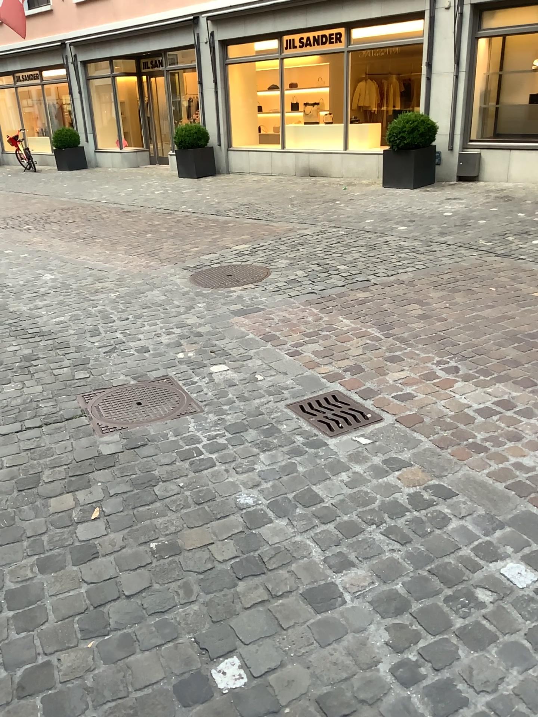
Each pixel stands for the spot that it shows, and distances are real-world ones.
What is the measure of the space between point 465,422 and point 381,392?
484mm

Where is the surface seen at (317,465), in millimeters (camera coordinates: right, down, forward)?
(197, 461, 2398)

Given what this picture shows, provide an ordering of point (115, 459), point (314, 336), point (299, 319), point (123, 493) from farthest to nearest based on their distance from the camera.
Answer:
1. point (299, 319)
2. point (314, 336)
3. point (115, 459)
4. point (123, 493)

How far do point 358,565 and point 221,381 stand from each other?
5.15ft

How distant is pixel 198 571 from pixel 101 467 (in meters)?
0.77

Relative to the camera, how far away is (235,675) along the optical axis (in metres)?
1.49

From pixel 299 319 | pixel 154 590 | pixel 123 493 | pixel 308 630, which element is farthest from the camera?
pixel 299 319

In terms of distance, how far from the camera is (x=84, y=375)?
334 cm

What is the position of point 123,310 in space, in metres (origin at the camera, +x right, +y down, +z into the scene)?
(-1.08, -0.30, 4.44)

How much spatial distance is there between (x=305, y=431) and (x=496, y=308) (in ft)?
6.69

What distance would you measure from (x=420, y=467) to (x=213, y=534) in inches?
33.8

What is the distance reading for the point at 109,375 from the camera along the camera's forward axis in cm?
334

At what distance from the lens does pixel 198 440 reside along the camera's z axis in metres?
2.63

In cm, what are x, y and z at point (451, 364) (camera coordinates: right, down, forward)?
(100, 7, 324)

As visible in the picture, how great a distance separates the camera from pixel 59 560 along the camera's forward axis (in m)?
1.90

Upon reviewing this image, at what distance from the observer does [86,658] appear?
1551 millimetres

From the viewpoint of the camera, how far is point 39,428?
2.75 m

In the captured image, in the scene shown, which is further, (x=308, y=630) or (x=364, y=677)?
(x=308, y=630)

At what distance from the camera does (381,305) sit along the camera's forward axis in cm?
424

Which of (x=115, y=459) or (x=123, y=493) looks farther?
(x=115, y=459)

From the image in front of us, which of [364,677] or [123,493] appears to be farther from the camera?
[123,493]

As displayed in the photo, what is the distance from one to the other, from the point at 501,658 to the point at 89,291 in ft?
13.8

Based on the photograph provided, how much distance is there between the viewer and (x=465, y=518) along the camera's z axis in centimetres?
201
